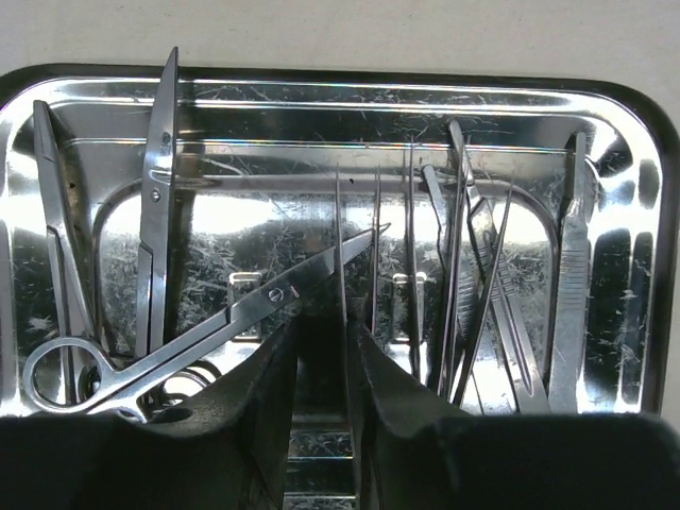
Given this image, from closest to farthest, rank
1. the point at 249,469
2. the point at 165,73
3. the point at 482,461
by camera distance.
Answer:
1. the point at 482,461
2. the point at 249,469
3. the point at 165,73

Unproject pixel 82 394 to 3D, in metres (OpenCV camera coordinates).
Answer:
(-0.095, 0.049, 0.147)

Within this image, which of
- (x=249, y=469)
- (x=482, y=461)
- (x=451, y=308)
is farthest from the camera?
(x=451, y=308)

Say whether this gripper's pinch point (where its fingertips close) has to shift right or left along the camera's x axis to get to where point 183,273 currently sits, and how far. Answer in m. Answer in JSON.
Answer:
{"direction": "left", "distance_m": 0.050}

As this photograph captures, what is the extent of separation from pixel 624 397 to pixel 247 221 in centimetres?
15.5

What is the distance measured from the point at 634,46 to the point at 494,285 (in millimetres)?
99

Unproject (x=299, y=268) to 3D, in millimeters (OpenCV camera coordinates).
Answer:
(-17, 3, 146)

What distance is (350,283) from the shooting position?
14.9 cm

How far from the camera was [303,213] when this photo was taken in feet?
0.481

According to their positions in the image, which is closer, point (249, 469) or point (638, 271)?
point (249, 469)

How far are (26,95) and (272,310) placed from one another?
11.0 centimetres

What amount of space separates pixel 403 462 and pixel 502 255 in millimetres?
117

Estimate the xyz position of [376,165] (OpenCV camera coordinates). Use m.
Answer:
(0.010, -0.033, 0.146)

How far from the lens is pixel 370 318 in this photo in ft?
0.492

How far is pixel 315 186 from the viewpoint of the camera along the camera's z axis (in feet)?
0.480

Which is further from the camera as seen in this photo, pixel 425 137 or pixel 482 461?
pixel 425 137

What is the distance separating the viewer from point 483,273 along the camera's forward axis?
0.493 ft

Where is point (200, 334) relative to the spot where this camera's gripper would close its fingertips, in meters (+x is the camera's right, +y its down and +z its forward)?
(-0.043, 0.002, -0.004)

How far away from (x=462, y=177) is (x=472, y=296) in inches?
1.70

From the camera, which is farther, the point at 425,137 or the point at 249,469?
the point at 425,137

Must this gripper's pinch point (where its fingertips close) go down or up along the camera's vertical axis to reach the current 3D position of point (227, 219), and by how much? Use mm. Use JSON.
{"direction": "up", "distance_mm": 38}

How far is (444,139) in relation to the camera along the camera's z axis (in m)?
0.146

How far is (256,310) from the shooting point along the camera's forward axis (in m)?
0.145

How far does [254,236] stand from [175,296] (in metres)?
0.036

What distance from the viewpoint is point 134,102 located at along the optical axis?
0.141 metres

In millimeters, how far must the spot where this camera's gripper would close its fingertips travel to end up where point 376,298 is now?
21

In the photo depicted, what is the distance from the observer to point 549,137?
147mm
